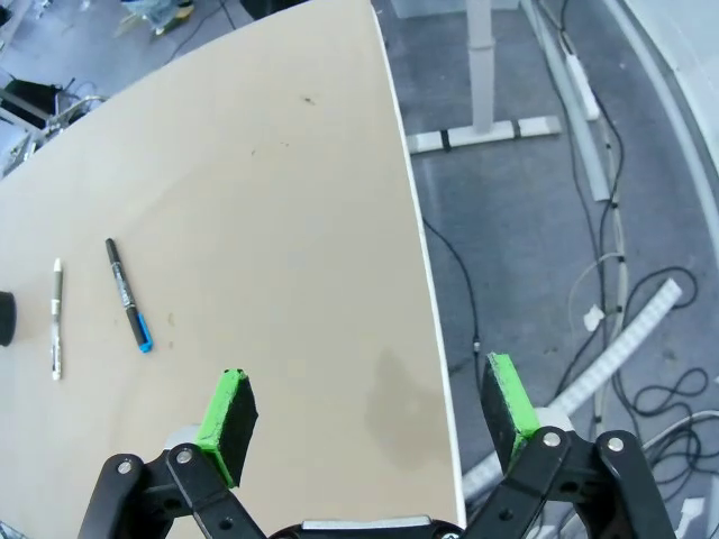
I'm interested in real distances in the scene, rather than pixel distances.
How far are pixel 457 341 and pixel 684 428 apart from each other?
786mm

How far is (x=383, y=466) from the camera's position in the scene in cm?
26.3

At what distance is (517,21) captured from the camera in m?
1.245

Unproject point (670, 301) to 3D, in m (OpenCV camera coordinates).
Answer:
(0.915, 0.064, 0.959)

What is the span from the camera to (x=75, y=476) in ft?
1.127

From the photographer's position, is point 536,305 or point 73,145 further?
point 536,305

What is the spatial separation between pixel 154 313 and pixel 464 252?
3.178 ft

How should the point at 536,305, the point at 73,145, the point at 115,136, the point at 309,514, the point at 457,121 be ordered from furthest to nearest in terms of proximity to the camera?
1. the point at 457,121
2. the point at 536,305
3. the point at 73,145
4. the point at 115,136
5. the point at 309,514

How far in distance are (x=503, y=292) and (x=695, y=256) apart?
0.655 meters

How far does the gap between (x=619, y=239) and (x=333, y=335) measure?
1097mm

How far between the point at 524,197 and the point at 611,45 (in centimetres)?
76.2

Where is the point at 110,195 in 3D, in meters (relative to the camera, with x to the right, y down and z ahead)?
(-0.277, -0.094, 0.390)

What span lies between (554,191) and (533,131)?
0.210m

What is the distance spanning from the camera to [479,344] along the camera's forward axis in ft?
3.644

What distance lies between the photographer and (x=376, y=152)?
306mm

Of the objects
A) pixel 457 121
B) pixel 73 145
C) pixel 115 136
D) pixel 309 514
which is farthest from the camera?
pixel 457 121

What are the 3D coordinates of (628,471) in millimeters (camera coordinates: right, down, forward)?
(62, 44, 72)

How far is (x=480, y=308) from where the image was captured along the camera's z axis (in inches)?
44.38

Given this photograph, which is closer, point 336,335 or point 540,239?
point 336,335

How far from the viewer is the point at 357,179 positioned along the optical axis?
0.307 metres

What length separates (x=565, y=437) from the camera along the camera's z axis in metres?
0.087

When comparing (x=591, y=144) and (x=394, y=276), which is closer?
(x=394, y=276)

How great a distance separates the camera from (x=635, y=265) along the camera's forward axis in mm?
1013
